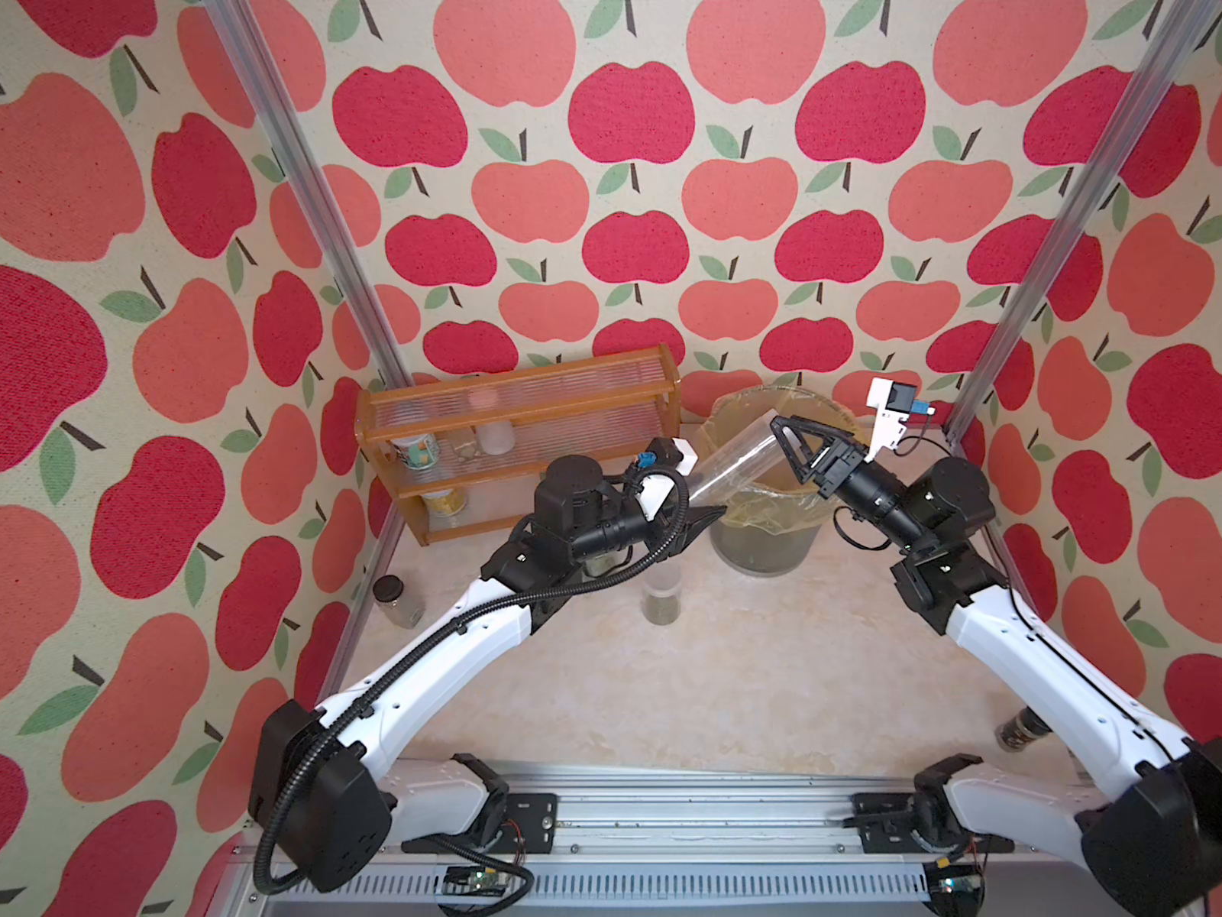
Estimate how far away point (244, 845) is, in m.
0.75
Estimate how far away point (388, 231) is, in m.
0.93
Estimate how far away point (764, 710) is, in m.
0.85
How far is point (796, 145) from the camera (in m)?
0.86
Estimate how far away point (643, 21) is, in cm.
74.5
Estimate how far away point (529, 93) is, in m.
0.80
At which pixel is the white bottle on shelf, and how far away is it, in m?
(497, 438), 0.969 m
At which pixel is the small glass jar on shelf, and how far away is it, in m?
(468, 455), 0.965 m
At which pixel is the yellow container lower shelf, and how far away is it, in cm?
(444, 503), 103.8 cm
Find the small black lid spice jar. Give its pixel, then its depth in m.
(407, 611), 0.910 m
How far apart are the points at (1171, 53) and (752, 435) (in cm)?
74.7
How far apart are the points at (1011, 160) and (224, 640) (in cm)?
129.3
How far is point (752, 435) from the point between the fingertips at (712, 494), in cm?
9.1
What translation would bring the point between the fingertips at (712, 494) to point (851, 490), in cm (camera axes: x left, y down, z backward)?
-14.4, -0.6, 8.1
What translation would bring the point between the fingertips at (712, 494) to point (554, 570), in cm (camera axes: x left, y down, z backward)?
17.1, 7.2, 13.6
